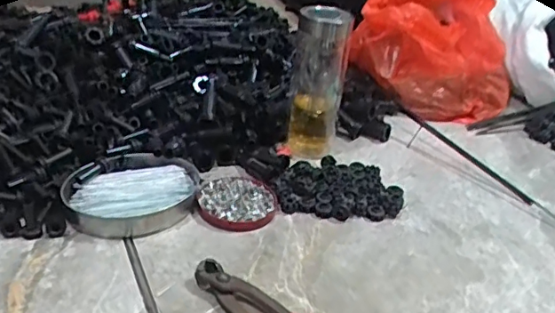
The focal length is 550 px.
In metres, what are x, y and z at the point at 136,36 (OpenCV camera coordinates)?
(-0.193, -0.163, 0.755)

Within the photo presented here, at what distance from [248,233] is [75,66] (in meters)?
0.33

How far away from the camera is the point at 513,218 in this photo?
2.000ft

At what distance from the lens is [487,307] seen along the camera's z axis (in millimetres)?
486

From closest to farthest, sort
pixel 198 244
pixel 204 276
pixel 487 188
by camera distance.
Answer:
pixel 204 276 → pixel 198 244 → pixel 487 188

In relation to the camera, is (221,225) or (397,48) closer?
(221,225)

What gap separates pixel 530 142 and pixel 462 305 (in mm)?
386

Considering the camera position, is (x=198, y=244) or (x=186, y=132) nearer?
(x=198, y=244)

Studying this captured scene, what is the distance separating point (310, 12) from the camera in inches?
24.92

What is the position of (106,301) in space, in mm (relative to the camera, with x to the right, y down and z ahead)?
(-139, 118, 449)

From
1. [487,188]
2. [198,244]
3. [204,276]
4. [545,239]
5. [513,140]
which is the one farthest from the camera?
[513,140]

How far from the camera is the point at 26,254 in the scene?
1.602ft

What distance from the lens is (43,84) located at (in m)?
0.66

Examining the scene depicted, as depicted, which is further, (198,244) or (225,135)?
(225,135)

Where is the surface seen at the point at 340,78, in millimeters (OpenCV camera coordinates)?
(75, -92, 658)

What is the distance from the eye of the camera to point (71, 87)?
665 mm

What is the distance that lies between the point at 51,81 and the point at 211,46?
0.816 feet

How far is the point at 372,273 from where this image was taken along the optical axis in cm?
50.9

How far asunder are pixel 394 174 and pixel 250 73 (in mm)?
272

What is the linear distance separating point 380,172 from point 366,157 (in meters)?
0.05

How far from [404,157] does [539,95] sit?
0.29 meters

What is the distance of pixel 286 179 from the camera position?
0.61m

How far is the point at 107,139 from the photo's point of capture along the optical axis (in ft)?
2.01
